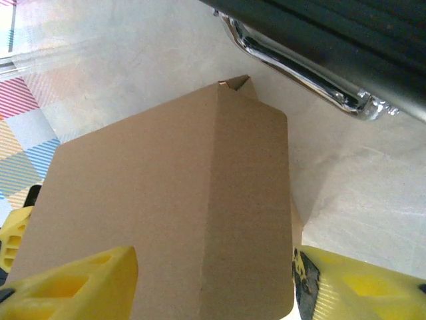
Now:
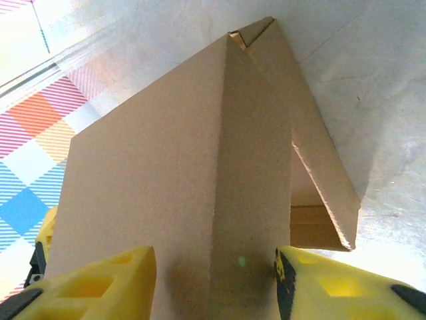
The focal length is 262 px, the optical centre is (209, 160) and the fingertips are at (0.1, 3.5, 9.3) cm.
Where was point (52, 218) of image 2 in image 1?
[22, 219]
